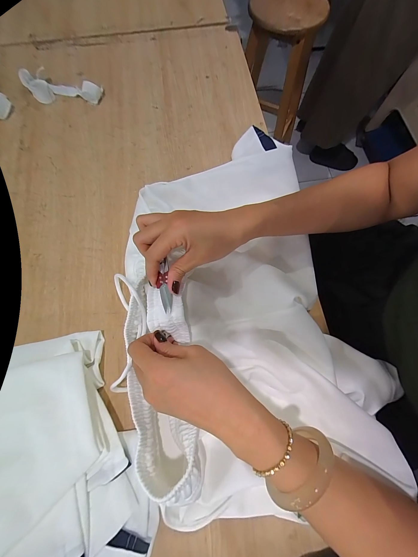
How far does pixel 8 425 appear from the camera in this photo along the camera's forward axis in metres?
0.247

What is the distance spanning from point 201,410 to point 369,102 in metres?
1.457

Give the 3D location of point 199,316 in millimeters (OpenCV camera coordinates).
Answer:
(-14, 54, 322)

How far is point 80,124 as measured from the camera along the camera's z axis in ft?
1.392

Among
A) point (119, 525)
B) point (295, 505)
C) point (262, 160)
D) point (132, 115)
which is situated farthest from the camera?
point (132, 115)

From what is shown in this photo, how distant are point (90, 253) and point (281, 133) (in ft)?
4.344

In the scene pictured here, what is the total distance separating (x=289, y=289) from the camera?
286mm

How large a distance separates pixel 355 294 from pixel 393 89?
1.436 meters

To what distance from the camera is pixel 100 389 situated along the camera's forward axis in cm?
30.0

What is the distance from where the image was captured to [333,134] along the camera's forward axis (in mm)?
1173

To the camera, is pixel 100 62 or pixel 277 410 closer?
pixel 277 410

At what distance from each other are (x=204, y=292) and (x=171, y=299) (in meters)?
0.059

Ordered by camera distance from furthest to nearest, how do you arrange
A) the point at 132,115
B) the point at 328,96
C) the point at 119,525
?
the point at 328,96 → the point at 132,115 → the point at 119,525

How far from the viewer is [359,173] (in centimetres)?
30.1

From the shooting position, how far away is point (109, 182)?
39.2 centimetres

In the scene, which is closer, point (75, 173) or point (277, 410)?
point (277, 410)

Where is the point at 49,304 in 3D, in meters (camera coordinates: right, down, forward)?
(-0.234, 0.038, 0.332)

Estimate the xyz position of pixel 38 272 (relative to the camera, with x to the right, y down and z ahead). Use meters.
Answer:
(-0.261, -0.009, 0.345)

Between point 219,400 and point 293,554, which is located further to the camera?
point 293,554

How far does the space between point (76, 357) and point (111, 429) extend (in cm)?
9.6

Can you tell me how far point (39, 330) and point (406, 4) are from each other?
4.518 feet

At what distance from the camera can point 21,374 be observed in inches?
10.64

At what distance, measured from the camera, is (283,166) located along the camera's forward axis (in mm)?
381
